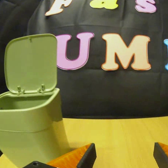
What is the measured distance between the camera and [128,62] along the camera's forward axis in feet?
2.329

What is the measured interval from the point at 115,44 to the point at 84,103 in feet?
1.676

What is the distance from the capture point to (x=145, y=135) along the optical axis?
40.1 centimetres

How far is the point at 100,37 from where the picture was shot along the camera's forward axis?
0.730m

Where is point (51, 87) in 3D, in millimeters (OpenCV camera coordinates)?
(-108, 10, 365)

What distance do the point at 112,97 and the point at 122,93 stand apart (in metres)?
0.073

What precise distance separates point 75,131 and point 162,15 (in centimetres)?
108.0

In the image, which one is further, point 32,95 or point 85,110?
point 85,110

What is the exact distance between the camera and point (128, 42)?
695 mm

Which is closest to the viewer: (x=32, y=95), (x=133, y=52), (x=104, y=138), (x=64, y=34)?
(x=32, y=95)

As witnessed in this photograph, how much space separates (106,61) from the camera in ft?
2.436

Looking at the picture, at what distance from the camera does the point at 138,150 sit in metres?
0.318

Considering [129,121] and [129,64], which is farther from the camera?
[129,64]

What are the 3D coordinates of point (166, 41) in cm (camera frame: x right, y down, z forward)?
(54.3, -36.6, 60.6)

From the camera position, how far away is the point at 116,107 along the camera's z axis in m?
0.774

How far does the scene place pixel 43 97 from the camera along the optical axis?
368mm

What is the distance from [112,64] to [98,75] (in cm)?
12.3
